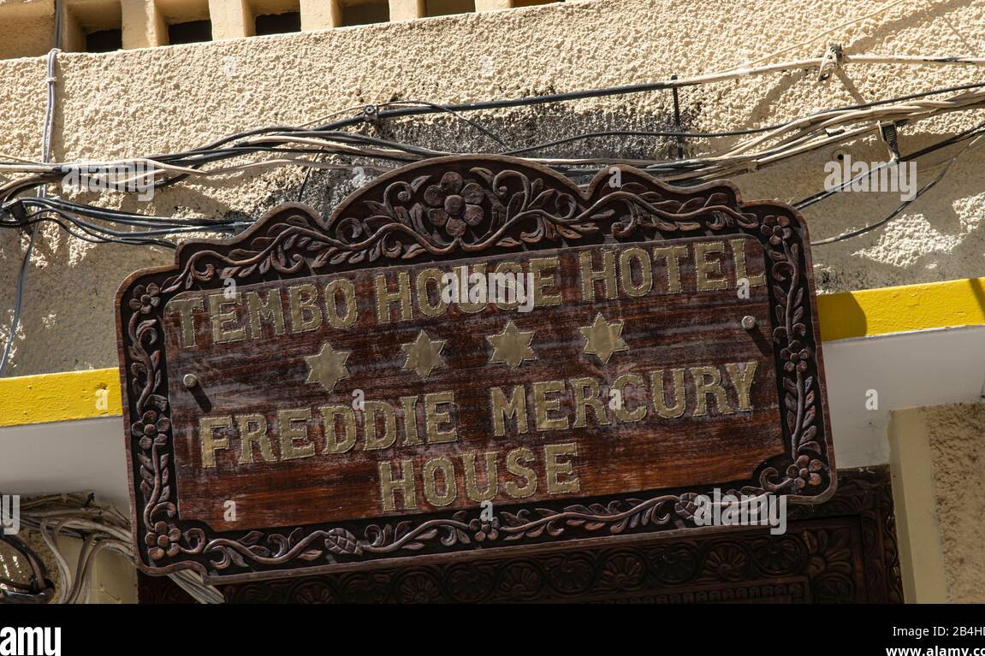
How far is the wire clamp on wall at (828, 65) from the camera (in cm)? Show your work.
Edge pixels: (837, 43), (821, 81)
True size ≈ 18.5 cm
Size in the image = √((837 - 821)² + (81 - 43)²) = 41 px
Focal length ≈ 1280 px
Depth = focal length × true size / size in the image = 1280 × 18.5 / 41 = 577.6 cm
